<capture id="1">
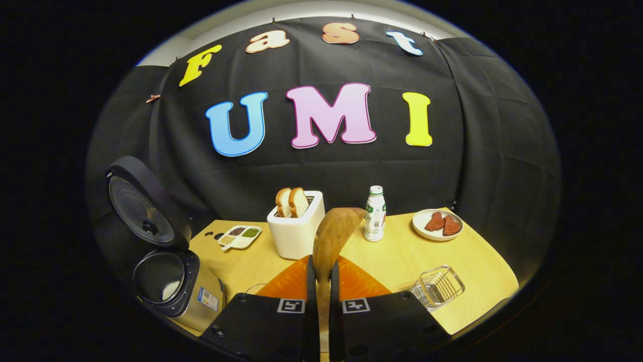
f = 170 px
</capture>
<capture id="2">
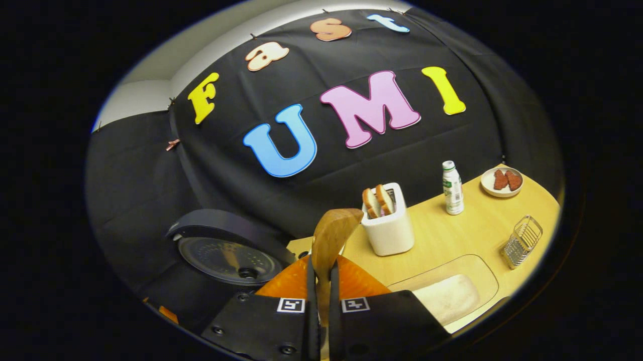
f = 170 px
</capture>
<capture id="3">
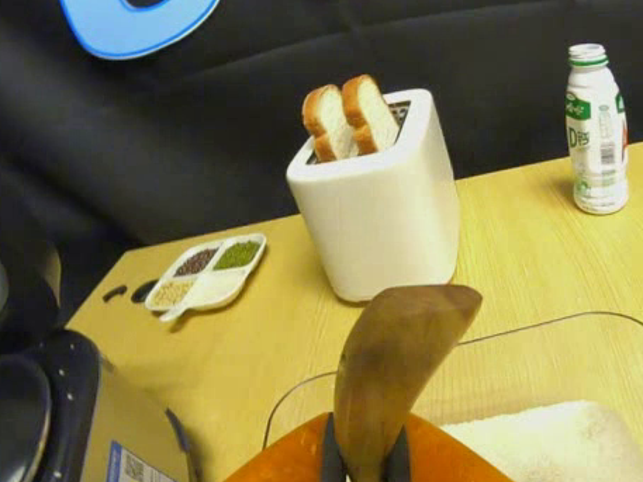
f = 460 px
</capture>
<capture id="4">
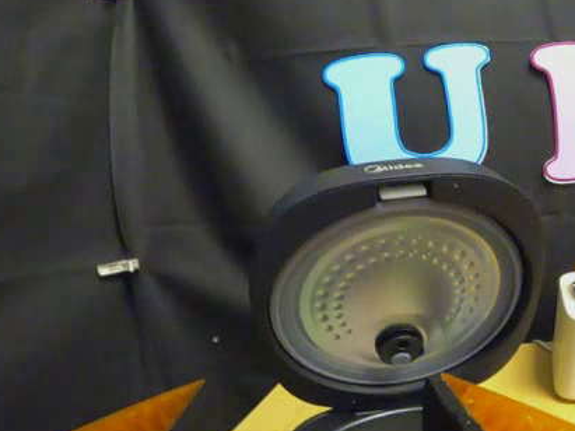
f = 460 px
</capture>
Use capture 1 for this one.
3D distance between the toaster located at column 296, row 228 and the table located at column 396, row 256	30 cm
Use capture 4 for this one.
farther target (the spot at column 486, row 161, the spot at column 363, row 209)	the spot at column 486, row 161
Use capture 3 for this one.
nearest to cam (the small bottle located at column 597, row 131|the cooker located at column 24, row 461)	the cooker
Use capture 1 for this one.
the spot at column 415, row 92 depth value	57 cm
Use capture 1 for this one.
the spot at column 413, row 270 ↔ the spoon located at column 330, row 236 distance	39 cm
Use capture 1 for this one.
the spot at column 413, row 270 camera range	32 cm
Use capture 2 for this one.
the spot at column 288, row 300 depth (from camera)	6 cm
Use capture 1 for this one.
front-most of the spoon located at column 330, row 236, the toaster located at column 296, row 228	the spoon
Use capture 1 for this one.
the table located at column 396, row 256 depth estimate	40 cm
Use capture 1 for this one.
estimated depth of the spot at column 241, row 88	55 cm
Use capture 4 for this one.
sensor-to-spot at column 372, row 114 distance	84 cm
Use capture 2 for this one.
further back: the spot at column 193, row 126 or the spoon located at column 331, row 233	the spot at column 193, row 126
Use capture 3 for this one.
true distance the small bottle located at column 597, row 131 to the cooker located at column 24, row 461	53 cm
